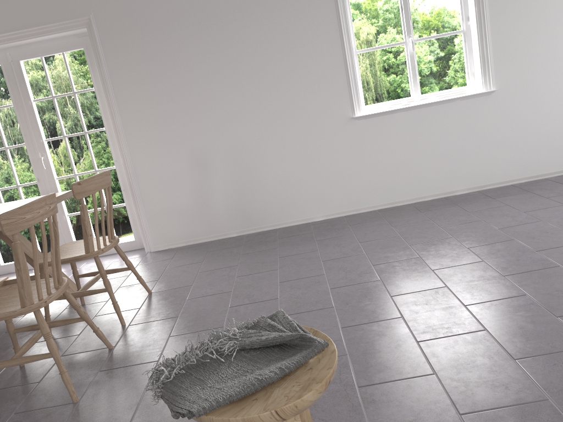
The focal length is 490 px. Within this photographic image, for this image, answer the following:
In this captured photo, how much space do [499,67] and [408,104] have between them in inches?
31.3

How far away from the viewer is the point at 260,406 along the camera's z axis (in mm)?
1096

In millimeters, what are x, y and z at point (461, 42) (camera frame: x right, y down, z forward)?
(1593, -1496, 4314)

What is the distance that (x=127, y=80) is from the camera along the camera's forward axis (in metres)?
4.15

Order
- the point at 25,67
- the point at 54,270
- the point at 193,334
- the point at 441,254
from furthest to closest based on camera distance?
1. the point at 25,67
2. the point at 441,254
3. the point at 193,334
4. the point at 54,270

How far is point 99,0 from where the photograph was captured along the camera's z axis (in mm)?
4010

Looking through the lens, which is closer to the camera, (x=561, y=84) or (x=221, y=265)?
(x=221, y=265)

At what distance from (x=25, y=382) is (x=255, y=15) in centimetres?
315

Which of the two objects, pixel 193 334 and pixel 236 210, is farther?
pixel 236 210

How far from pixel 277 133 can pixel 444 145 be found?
58.3 inches

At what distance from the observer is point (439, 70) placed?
4.37m

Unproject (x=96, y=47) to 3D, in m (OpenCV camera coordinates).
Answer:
(-1.56, -1.37, 4.10)

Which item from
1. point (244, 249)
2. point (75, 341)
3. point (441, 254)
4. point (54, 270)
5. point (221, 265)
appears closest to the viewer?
point (54, 270)

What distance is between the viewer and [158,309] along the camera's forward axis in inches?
121

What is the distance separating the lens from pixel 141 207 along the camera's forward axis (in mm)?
4396

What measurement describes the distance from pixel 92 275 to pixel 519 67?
3811mm

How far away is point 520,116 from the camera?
4257 millimetres

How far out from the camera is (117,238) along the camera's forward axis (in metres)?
3.15

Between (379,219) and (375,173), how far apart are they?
1.58 ft

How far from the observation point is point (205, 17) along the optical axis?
4047mm

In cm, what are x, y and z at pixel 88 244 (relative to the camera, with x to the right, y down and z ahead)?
(-115, 20, 290)

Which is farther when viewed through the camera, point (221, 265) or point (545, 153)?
point (545, 153)

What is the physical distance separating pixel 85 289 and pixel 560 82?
4126 mm
